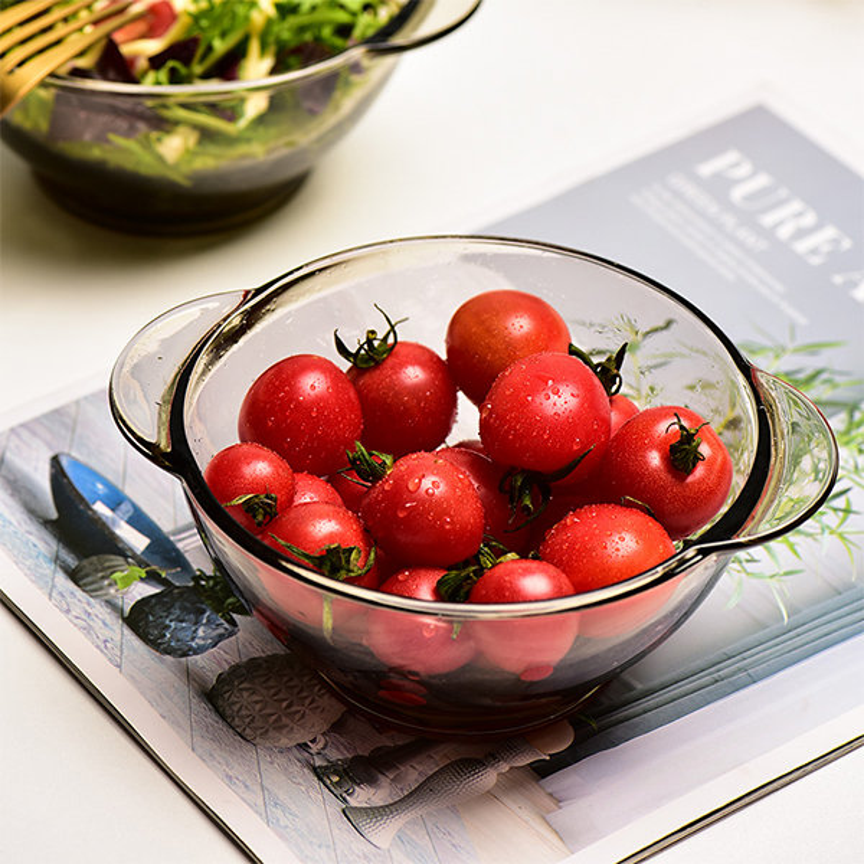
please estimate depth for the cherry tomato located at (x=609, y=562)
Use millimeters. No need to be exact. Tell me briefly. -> Roughly 496 millimetres from the viewpoint.
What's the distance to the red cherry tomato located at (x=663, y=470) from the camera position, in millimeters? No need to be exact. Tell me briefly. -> Maybe 525 millimetres.
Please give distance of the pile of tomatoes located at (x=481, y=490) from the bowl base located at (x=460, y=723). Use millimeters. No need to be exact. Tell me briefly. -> Straight line: 67 millimetres.
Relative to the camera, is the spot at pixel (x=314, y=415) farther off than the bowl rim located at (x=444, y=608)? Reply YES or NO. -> YES
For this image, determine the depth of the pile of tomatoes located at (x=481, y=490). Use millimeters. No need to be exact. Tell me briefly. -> It's about 536 millimetres away.
